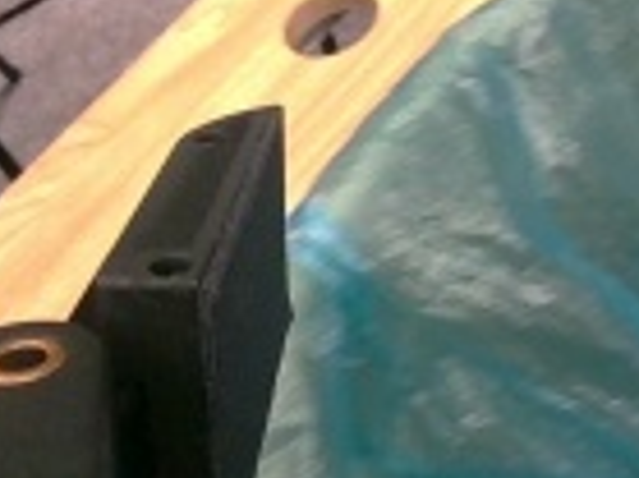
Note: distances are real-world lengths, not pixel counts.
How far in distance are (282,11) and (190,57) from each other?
0.172ft

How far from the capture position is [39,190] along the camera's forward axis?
0.493m

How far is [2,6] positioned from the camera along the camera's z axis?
168.6 cm

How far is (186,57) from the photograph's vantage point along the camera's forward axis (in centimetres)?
51.3

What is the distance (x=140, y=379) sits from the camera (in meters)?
0.079

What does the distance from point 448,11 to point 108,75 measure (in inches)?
43.81

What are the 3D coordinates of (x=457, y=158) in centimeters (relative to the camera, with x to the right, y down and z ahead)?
(2.4, -1.4, 17.2)

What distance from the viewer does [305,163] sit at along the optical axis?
1.454ft

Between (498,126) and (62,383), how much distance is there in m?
0.118

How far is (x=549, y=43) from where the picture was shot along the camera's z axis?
0.175 meters

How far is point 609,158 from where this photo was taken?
0.576 feet

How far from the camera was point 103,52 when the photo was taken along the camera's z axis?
5.066 ft

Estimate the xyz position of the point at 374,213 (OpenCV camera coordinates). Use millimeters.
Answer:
(9, -4, 167)

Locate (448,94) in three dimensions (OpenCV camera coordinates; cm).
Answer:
(2.3, -2.5, 17.2)

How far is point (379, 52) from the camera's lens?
467mm

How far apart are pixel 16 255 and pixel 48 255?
1.8 centimetres
